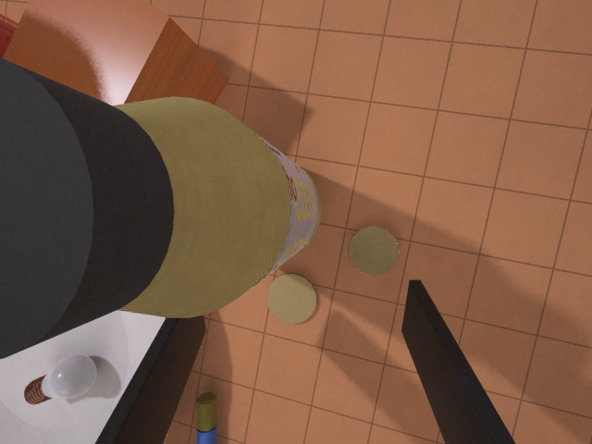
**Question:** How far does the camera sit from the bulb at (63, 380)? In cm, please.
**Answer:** 15 cm

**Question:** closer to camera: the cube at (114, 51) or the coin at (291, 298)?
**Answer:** the cube

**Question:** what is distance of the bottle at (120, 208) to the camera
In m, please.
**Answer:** 0.03 m

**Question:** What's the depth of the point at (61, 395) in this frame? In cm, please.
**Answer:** 15 cm

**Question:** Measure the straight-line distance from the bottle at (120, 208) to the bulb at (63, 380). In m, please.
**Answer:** 0.16 m

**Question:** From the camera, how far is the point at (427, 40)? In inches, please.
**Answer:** 5 in

